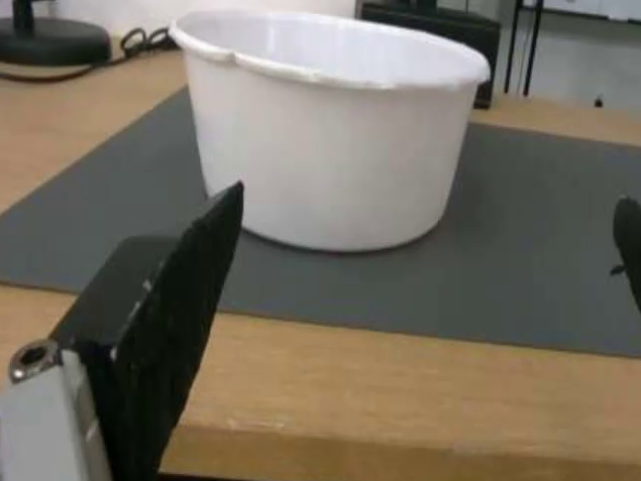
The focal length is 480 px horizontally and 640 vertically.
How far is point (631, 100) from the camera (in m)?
3.073
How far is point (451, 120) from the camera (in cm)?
30.3
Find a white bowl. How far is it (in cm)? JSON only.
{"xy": [339, 116], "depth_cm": 26.4}
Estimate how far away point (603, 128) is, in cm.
69.5
